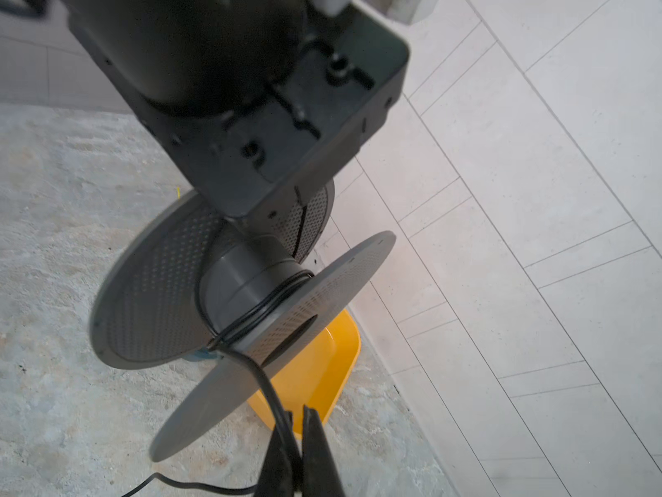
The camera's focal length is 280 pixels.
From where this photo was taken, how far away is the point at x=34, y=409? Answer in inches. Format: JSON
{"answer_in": 9.5}

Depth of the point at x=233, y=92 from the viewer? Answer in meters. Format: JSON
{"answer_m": 0.073}

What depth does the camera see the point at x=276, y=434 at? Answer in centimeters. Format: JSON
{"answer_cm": 7.7}

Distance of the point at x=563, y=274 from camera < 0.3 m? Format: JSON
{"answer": false}

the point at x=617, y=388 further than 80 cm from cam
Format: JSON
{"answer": false}

